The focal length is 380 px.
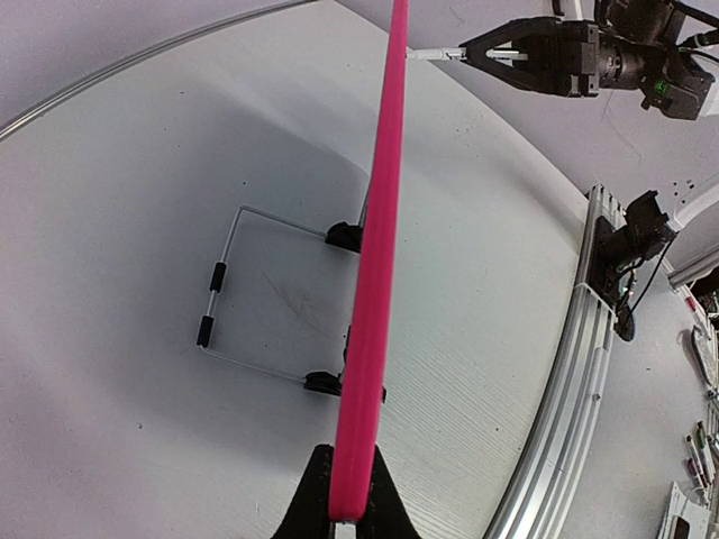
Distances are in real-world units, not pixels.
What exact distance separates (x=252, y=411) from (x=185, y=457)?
0.232 ft

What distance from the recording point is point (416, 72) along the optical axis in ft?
2.14

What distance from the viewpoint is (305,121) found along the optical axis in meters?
0.48

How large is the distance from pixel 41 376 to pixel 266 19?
0.65m

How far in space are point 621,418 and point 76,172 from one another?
0.79 metres

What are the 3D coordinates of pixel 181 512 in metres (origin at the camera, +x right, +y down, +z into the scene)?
(-0.135, 0.201, 0.241)

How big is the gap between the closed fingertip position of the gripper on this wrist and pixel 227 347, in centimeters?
25.3

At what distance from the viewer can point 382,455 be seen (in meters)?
0.32

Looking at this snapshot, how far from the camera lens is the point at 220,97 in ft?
1.49

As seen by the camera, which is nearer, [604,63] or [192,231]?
[604,63]

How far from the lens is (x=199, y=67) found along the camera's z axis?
18.50 inches

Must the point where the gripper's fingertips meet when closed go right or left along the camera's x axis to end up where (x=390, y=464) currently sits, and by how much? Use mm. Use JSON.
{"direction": "right", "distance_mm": 37}

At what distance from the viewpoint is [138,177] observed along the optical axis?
362 millimetres

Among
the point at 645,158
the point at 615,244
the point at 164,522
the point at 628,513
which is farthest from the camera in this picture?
the point at 645,158

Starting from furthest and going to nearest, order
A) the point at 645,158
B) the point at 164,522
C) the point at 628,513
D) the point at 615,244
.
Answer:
the point at 645,158 → the point at 615,244 → the point at 628,513 → the point at 164,522

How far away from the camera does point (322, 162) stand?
0.46 m

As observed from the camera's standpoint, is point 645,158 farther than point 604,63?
Yes

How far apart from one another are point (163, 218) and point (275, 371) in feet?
0.62

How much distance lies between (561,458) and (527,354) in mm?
141

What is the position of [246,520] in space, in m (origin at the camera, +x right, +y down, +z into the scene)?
(-0.084, 0.211, 0.256)

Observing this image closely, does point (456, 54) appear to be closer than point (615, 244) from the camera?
Yes

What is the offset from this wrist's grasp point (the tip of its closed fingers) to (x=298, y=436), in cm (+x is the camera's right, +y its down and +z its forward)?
(-4.5, 9.8, 21.2)

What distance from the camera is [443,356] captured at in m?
0.39

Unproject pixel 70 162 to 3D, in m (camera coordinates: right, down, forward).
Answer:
(-0.313, -0.112, 0.340)

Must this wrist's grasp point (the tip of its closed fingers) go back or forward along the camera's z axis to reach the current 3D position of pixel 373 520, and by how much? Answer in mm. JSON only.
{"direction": "back", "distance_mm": 34}

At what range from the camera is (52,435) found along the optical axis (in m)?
0.23

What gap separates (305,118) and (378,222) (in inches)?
18.01
